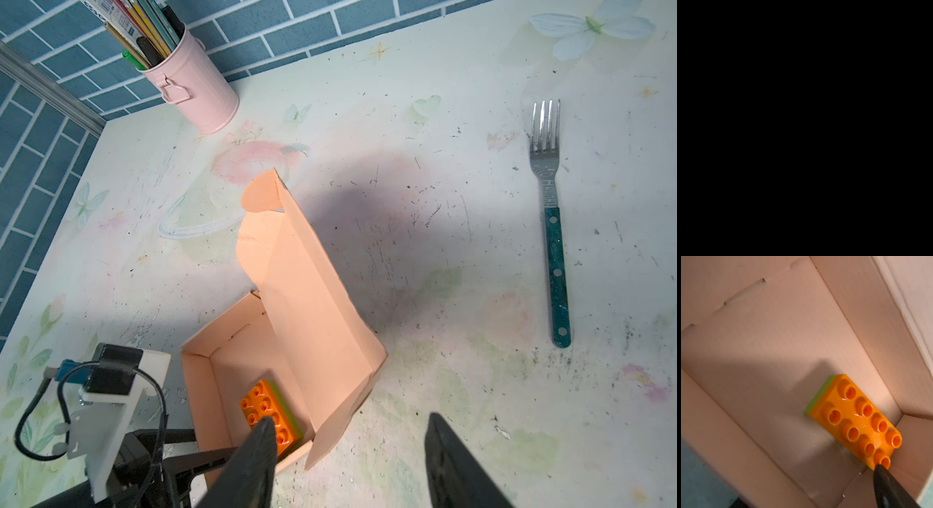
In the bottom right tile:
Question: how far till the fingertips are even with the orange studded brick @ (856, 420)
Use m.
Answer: 0.019 m.

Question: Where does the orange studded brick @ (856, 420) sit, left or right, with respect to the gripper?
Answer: Right.

